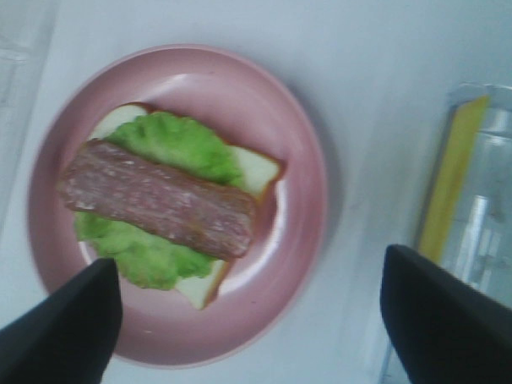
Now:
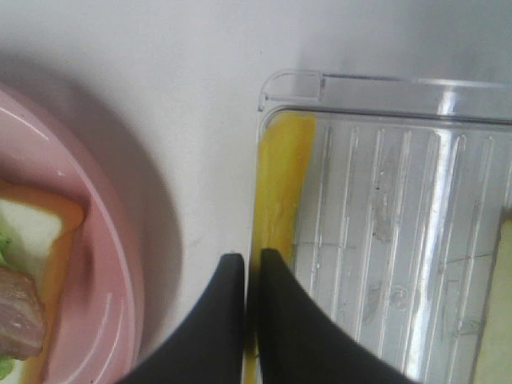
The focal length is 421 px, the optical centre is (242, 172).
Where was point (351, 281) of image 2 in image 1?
[471, 248]
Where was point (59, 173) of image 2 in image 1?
[272, 141]
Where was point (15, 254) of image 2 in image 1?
[242, 185]
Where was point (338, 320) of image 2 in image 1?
[457, 279]
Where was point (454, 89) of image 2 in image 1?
out of view
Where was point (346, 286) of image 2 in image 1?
[467, 252]
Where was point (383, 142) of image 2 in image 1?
[504, 150]
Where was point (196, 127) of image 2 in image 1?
[370, 124]
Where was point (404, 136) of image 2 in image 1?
out of view
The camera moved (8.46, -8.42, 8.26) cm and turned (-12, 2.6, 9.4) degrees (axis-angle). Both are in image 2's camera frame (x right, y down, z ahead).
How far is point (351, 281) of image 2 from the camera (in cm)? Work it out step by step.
Same point in image 1: (471, 248)
Lens distortion: small
Without the rotation = (471, 248) rotated by (12, -2.6, -9.4) degrees = (447, 123)
Disparity in y = 123 - 281 = -158 px
Pixels from centre = 123 - 172 = -49 px
Depth = (focal length * move down - pixels from centre * move ahead) / disparity = (421 * (-8.42) - (-49) * 8.26) / (-158) = (-3544.82 - (-404.74)) / (-158) = -3140.08 / (-158) = 19.9 cm
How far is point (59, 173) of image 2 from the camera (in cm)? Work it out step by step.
Same point in image 1: (272, 141)
Lens distortion: small
Without the rotation = (272, 141) rotated by (12, -2.6, -9.4) degrees = (241, 47)
Disparity in x = 241 - 59 = 182 px
Pixels from centre = 241 - 242 = -1 px
Depth = (focal length * move right - pixels from centre * move ahead) / disparity = (421 * 8.46 - (-1) * 8.26) / 182 = (3561.66 - (-8.26)) / 182 = 3569.92 / 182 = 19.6 cm
